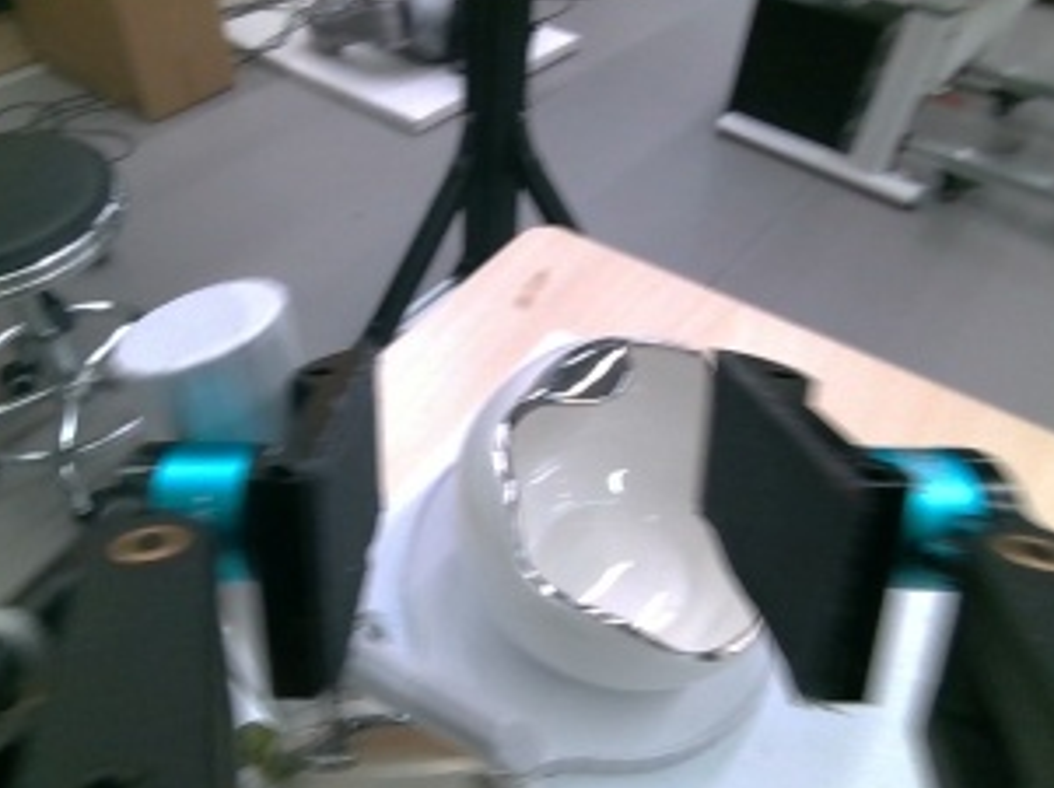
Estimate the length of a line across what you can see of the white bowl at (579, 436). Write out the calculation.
Actual size: about 12.1 cm
Opposite edges: (568, 349), (631, 687)
Size in the image = sqrt((631 - 568)^2 + (687 - 349)^2) = 344 px
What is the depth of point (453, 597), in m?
0.326
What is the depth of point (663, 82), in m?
2.133
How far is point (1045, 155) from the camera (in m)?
1.863
